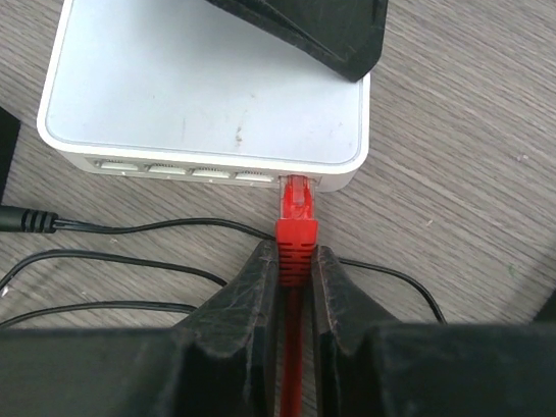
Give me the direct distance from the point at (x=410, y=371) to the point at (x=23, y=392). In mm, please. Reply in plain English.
Close to 28 millimetres.
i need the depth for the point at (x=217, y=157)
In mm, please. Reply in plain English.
Approximately 134 millimetres.
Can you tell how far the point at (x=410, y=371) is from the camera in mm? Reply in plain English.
That's 33 millimetres.
